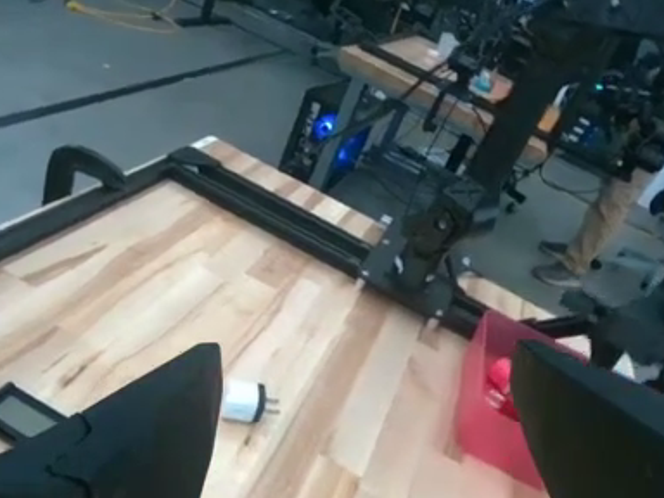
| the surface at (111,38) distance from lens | 396 cm. |
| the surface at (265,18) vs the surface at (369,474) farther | The surface at (265,18). |
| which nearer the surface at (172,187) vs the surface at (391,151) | The surface at (172,187). |
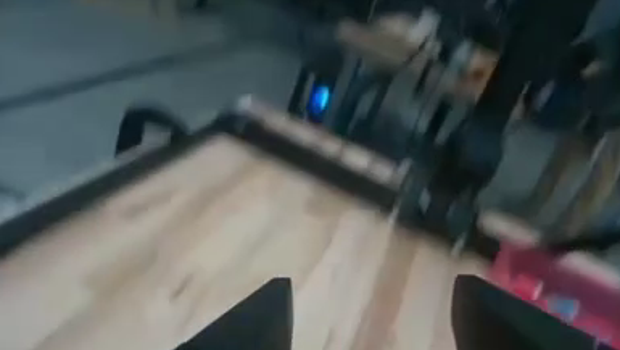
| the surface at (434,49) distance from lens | 204 cm. |
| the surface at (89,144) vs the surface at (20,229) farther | The surface at (89,144). |
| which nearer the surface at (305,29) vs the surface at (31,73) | The surface at (31,73). |
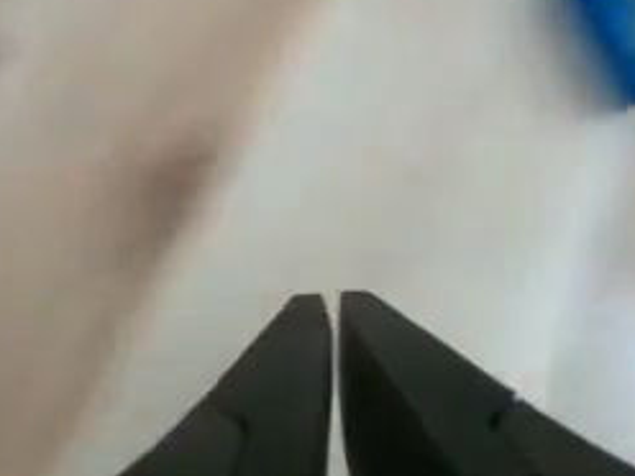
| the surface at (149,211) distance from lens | 15 cm. |
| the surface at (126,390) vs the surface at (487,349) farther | The surface at (487,349). |
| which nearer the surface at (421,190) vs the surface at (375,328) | The surface at (375,328). |
